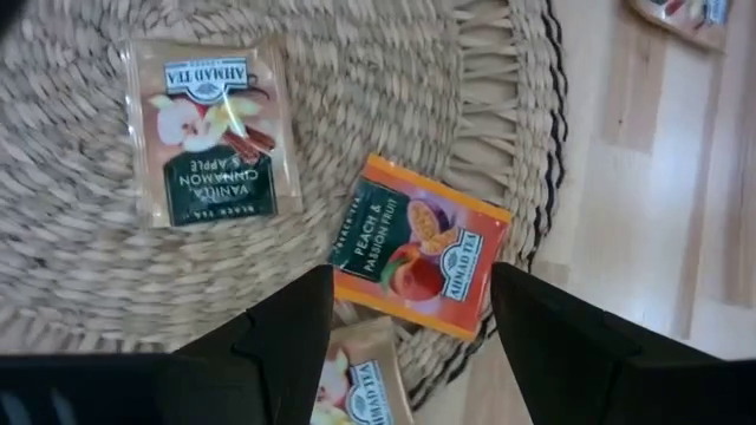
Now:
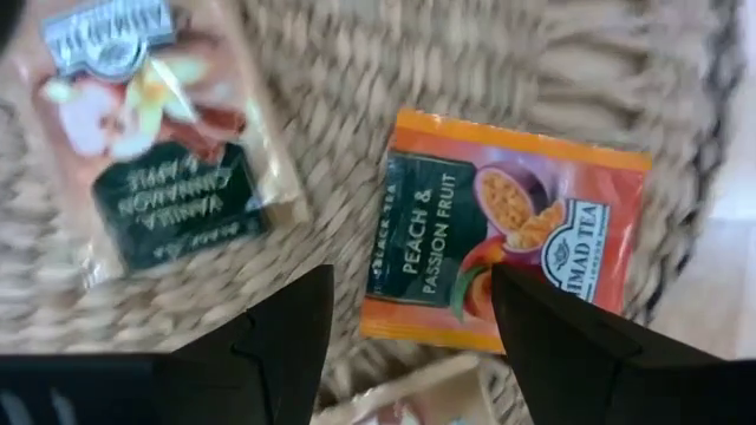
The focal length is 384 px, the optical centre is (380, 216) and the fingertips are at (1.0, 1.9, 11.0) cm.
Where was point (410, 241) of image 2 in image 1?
[363, 234]
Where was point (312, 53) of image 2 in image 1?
[321, 114]
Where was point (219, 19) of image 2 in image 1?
[274, 85]
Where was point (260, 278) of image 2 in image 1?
[259, 245]
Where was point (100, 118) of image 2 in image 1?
[184, 123]
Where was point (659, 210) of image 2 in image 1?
[514, 247]
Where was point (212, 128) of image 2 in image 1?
[254, 143]
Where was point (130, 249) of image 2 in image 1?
[178, 209]
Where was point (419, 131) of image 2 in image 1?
[380, 170]
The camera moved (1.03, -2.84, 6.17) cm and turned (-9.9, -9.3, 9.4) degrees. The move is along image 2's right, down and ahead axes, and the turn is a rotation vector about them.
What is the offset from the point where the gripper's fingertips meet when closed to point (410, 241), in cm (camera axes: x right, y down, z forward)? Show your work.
Same point in image 1: (363, 234)
Lens distortion: small
With the camera's turn undone = (363, 234) rotated by (9.9, 9.3, -9.4) degrees = (423, 165)
Disparity in y = 165 - 241 = -76 px
Pixels from centre = 165 - 216 = -51 px
Depth = (focal length × move down - pixels from centre × move ahead) / disparity = (384 × (-2.84) - (-51) × 6.17) / (-76) = (-1090.56 - (-314.67)) / (-76) = -775.89 / (-76) = 10.2 cm
Right of the camera = (x - centre x) × depth / focal length = (410 - 380) × 10.2 / 384 = 0.8 cm
Down from the camera = (y - centre y) × depth / focal length = (241 - 216) × 10.2 / 384 = 0.7 cm
Offset = (right, down, depth) - fingertips = (0.8, 0.7, 10.2) - (1.0, 1.9, 11.0) = (-0.2, -1.2, -0.8) cm
Between the fingers? maybe
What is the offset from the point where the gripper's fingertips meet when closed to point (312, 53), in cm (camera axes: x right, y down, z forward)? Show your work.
Same point in image 1: (321, 114)
Lens distortion: small
With the camera's turn undone = (321, 114) rotated by (9.9, 9.3, -9.4) degrees = (360, 48)
Disparity in x = 360 - 312 = 48 px
Pixels from centre = 360 - 380 = -20 px
Depth = (focal length × move right - pixels from centre × move ahead) / disparity = (384 × 1.03 - (-20) × 6.17) / 48 = (395.52 - (-123.4)) / 48 = 518.92 / 48 = 10.8 cm
Right of the camera = (x - centre x) × depth / focal length = (312 - 380) × 10.8 / 384 = -1.9 cm
Down from the camera = (y - centre y) × depth / focal length = (53 - 216) × 10.8 / 384 = -4.6 cm
Offset = (right, down, depth) - fingertips = (-1.9, -4.6, 10.8) - (1.0, 1.9, 11.0) = (-2.9, -6.5, -0.2) cm
Between the fingers? no
